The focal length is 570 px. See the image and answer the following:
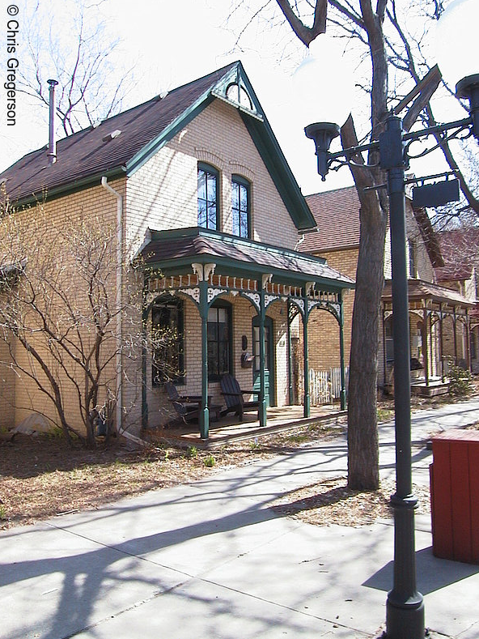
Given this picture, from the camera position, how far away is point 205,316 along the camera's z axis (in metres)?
10.2

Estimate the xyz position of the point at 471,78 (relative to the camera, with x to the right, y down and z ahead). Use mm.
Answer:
(1549, -1605, 3838)

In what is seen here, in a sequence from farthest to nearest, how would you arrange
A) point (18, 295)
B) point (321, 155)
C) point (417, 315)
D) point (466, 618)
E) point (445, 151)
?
point (417, 315) > point (445, 151) > point (18, 295) > point (321, 155) > point (466, 618)

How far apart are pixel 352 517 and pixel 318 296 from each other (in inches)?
338

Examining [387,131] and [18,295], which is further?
[18,295]

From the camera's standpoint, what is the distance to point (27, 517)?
6547mm

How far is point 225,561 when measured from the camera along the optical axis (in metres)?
5.19

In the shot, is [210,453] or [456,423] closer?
[210,453]

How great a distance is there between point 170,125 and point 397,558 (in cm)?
1034

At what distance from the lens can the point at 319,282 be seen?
13575mm

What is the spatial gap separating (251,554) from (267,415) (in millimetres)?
8156

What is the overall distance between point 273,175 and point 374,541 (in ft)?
39.5

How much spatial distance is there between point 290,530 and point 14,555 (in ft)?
8.95

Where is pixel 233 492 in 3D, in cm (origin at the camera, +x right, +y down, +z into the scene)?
(-8, 229, 758)

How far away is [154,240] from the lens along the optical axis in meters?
11.7

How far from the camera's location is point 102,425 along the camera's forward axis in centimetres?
1084

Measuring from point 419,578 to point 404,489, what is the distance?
1.45 metres

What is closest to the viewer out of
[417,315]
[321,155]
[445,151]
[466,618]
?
[466,618]

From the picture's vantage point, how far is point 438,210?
16.1 metres

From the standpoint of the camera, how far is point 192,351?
1268 cm

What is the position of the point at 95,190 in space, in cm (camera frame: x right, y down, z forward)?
(-295, -264, 1177)

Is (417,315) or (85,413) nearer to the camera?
(85,413)

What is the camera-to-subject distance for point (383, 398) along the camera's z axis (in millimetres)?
19064
